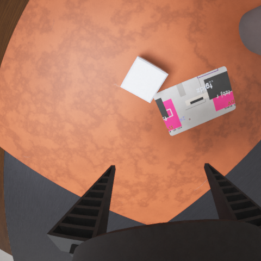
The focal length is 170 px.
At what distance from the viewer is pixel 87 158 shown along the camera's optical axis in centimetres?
21.7

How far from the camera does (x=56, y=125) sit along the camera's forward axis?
0.198 meters

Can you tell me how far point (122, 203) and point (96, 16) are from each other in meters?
0.252

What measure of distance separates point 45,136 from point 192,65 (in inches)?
7.56

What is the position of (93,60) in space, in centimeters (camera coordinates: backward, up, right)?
(-16.3, 7.0, -3.8)

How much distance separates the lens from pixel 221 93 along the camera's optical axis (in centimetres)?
17.0

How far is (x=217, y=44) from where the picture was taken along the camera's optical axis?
0.147m

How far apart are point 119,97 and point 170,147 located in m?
0.086

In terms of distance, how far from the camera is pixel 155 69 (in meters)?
0.136

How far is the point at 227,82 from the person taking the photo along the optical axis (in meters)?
0.164

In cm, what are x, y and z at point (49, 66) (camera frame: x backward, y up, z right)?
(-16.6, 6.8, -8.8)

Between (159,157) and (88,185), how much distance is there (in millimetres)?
111

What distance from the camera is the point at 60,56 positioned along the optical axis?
16.1 centimetres

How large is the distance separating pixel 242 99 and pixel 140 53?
0.127 metres

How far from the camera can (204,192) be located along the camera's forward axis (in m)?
0.240

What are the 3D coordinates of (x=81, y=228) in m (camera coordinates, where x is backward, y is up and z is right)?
(-0.070, -0.046, -0.024)

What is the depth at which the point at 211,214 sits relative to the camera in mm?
269

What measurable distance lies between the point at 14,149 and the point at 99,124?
0.476 ft
